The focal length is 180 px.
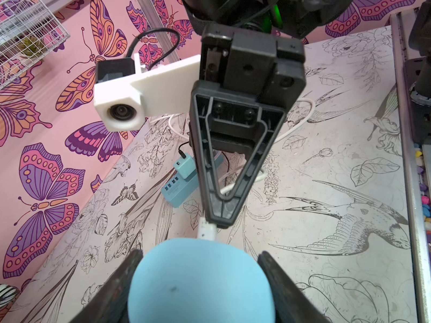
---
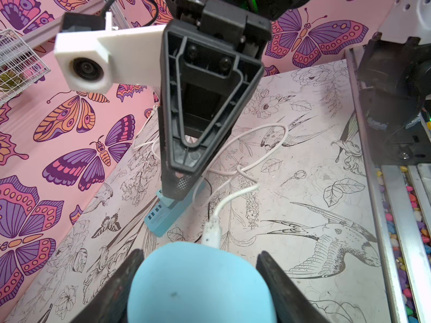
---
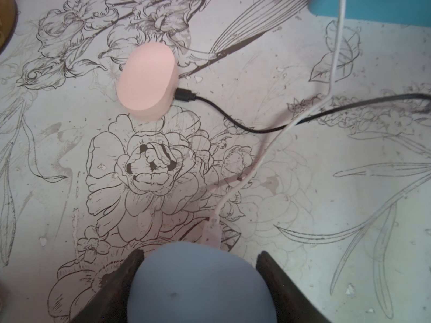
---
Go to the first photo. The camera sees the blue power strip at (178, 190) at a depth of 393 mm.
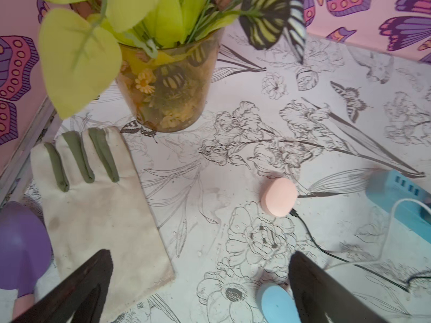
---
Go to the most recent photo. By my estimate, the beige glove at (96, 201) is 248 mm from the camera.
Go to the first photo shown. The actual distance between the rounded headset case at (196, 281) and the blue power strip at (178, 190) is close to 330 mm.
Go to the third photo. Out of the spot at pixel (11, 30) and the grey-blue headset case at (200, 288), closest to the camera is the grey-blue headset case at (200, 288).
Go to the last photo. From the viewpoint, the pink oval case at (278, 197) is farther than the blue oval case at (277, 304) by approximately 44 mm.
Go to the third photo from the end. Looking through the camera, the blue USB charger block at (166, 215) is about 387 mm away.
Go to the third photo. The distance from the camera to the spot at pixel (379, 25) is 172 mm.
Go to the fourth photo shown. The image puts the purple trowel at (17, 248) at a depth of 213 mm.
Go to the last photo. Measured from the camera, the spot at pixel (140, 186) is 270 mm away.
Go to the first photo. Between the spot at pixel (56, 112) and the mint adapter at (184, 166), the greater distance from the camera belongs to the spot at pixel (56, 112).
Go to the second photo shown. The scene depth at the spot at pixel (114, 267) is 387 mm.
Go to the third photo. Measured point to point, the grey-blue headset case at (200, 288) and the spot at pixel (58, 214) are 134 mm apart.
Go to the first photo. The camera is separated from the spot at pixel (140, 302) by 68 mm.
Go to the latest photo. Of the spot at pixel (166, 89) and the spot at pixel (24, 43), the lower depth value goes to the spot at pixel (166, 89).
